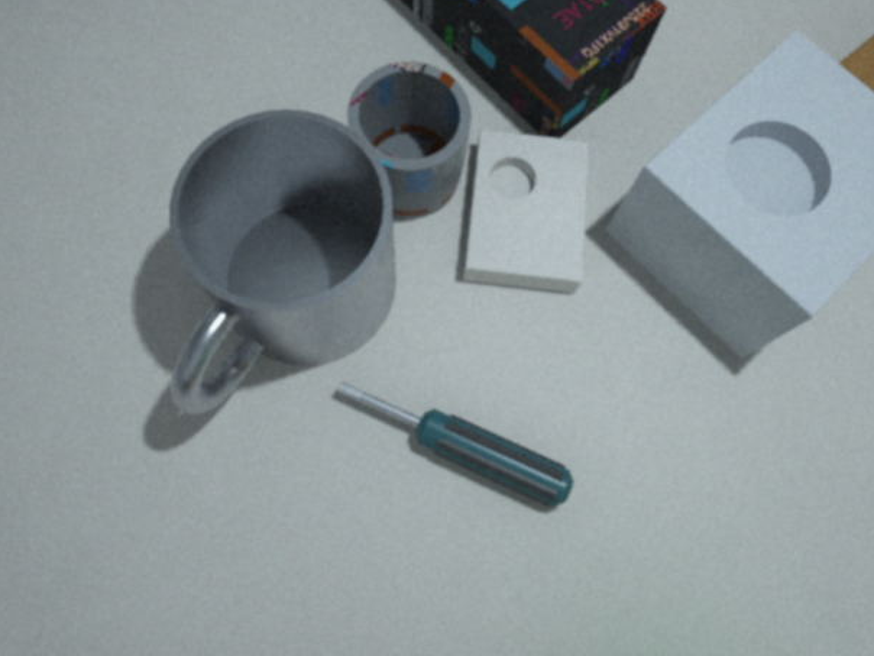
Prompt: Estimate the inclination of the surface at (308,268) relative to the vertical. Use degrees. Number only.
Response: 90

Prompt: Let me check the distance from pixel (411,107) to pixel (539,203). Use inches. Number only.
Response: 3

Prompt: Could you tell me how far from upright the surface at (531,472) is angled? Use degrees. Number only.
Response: 83

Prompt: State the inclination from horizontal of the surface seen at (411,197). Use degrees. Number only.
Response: 88

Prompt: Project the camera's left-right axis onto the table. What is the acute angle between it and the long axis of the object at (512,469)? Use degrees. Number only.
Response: 24

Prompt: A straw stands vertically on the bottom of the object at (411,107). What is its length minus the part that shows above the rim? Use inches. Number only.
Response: 2

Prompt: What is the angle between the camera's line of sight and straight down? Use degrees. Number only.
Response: 17

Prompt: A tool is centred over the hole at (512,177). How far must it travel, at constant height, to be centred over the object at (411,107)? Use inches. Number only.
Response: 2

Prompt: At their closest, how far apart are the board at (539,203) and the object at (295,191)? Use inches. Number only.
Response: 1

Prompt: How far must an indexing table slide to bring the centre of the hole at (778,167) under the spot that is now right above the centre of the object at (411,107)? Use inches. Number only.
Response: 6

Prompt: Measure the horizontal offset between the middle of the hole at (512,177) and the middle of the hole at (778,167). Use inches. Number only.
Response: 4

